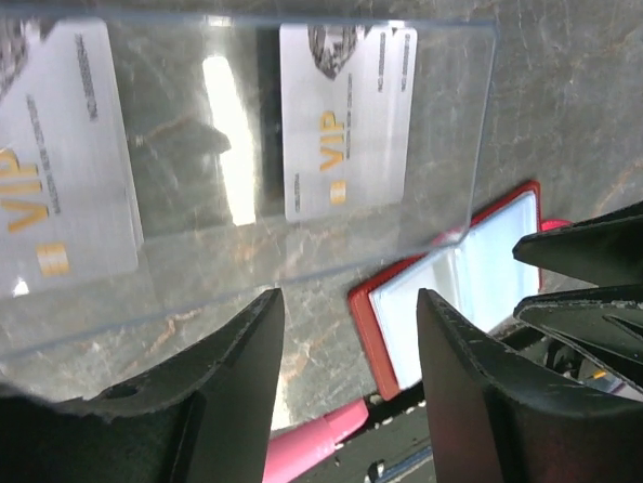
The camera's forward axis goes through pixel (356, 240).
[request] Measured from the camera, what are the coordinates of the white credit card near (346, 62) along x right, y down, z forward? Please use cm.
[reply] [-0.4, -7.8, 20.5]
